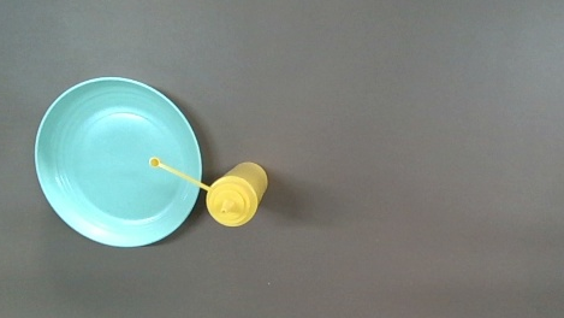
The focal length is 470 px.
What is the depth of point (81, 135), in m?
0.55
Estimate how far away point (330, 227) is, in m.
0.58
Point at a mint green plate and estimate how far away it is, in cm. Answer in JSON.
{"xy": [100, 134], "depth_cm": 55.4}
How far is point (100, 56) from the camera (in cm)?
54.1
